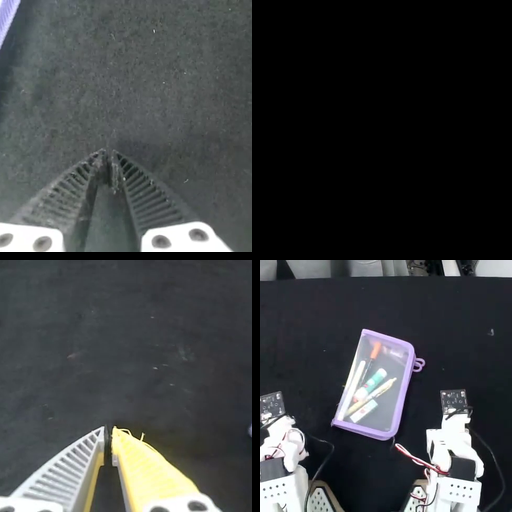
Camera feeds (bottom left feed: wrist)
Q1. Report the depth value at the spot at pixel (231,277). Reply in plain English.
A1. About 155 millimetres.

Q2. Report the depth value at the spot at pixel (96,354). Reply in plain English.
A2. About 146 millimetres.

Q3. Report the depth value at the spot at pixel (52,314). Reply in plain English.
A3. About 148 millimetres.

Q4. Report the depth value at the spot at pixel (221,333). Reply in plain English.
A4. About 151 millimetres.

Q5. Report the depth value at the spot at pixel (216,270). Reply in plain English.
A5. About 155 millimetres.

Q6. Report the depth value at the spot at pixel (30,348). Reply in plain English.
A6. About 145 millimetres.

Q7. Checking: how far is the spot at pixel (103,488) from my camera right now? Reply in plain English.
A7. Around 138 millimetres.

